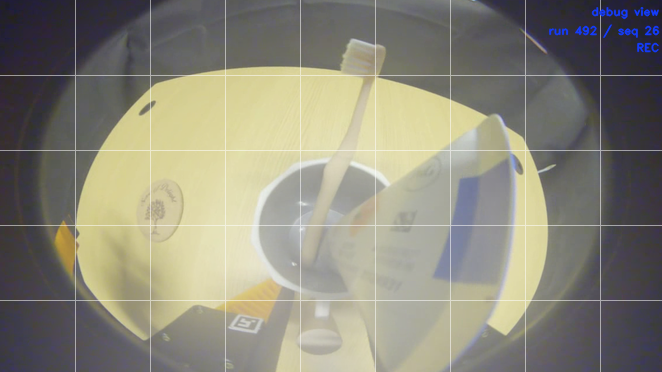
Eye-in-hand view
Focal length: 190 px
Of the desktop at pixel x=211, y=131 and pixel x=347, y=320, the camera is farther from the desktop at pixel x=211, y=131.
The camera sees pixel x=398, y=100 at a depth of 29 cm.
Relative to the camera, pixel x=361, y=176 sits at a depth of 11 cm.
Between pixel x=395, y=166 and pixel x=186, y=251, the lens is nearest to pixel x=186, y=251.
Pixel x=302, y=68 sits 32 cm from the camera.
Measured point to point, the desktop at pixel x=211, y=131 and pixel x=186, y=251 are 19 cm apart.
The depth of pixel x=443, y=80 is 30 cm.
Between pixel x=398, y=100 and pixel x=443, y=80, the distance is 16 cm.
